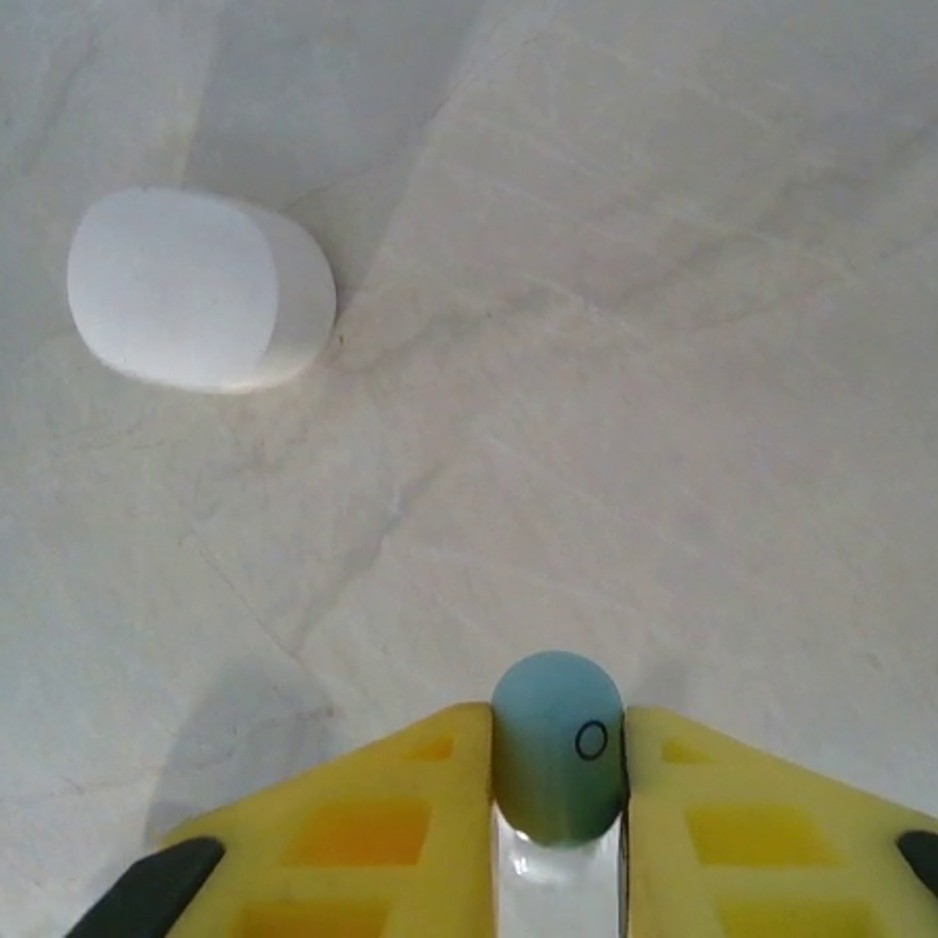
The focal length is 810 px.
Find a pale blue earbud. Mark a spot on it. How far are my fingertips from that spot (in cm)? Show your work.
Where the fingertips would meet: pixel (557, 751), depth ≈ 9.3 cm
Pale blue earbud: pixel (555, 743), depth ≈ 8.4 cm
Forward = object depth - fingertip depth = 8.4 - 9.3 = -0.9 cm
Right of the fingertips ≈ 0.0 cm
Down from the fingertips ≈ -0.4 cm
Total distance = √(forward² + right² + down²) = √((-0.9)² + 0.0² + (-0.4)²) = 1.0 cm
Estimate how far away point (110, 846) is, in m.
0.228
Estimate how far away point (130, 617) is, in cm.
21.6
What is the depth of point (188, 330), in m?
0.166
